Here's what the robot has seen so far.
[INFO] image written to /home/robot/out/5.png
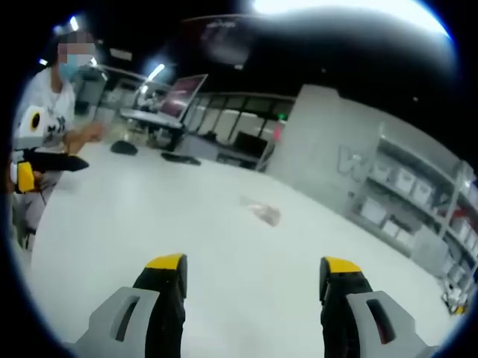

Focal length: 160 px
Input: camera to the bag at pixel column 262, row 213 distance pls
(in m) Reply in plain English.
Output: Estimated at 0.40 meters.
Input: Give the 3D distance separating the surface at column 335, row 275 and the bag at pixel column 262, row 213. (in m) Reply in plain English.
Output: Roughly 0.33 meters in a straight line.
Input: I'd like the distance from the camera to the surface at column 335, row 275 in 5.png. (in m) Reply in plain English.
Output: 0.07 meters from the camera.
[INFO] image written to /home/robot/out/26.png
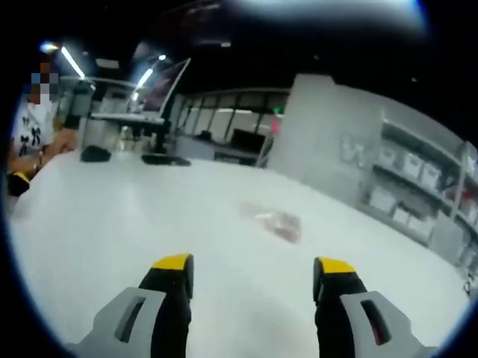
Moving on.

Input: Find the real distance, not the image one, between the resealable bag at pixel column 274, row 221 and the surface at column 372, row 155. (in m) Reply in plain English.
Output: That's roughly 2.88 meters.
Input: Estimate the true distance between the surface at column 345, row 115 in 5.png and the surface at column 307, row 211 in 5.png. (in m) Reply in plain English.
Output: I get 3.10 meters.
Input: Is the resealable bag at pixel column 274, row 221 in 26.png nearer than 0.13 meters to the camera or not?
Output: No
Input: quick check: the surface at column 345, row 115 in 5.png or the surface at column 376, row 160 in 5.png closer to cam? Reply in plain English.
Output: The surface at column 376, row 160 in 5.png is closest.
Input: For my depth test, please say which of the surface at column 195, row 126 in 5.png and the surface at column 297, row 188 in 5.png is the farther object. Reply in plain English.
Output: I think the surface at column 195, row 126 in 5.png.
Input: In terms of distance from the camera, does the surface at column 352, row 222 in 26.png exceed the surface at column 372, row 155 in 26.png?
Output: No
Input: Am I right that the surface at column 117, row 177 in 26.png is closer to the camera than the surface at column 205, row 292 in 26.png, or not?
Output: No
